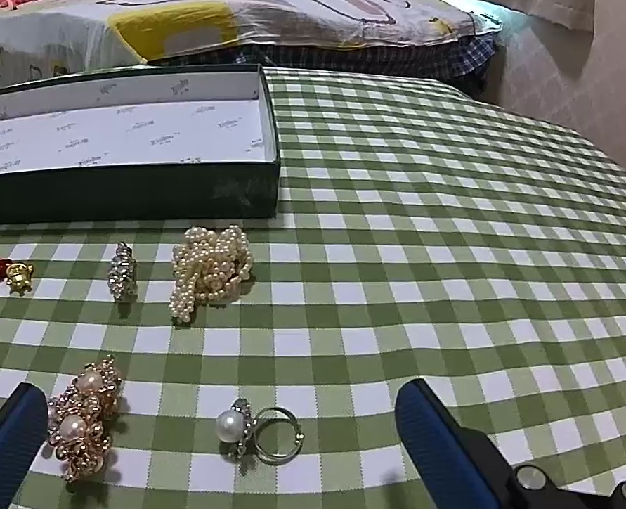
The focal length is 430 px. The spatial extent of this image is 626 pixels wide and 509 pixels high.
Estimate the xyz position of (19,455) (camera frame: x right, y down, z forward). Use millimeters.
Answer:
(-65, 47, 74)

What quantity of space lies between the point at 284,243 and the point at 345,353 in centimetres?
7.6

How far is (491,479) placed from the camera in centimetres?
7.3

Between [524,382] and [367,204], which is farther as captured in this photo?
[367,204]

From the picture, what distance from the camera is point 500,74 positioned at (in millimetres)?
1497

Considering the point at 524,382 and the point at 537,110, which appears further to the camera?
the point at 537,110

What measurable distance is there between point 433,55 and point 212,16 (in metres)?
0.772

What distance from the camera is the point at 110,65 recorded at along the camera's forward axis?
53.6 centimetres

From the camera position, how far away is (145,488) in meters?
0.116

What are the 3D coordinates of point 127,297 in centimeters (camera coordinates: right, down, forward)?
(-8.4, 2.0, 18.3)

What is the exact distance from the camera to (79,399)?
0.121 metres

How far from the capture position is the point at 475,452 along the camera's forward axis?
0.081m

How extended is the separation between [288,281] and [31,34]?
3.053ft

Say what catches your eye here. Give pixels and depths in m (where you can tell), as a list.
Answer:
- pearl ring (257, 429)
- crystal clip (124, 270): 0.182 m
- dark green tray (64, 207): 0.215 m
- bed (219, 18): 0.620 m
- pearl strand (211, 268)
- gold pearl brooch (86, 415): 0.116 m

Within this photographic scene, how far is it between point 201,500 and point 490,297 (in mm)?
167

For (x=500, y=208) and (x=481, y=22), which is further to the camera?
(x=481, y=22)

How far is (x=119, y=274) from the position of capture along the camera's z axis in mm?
182

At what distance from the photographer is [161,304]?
0.182 metres
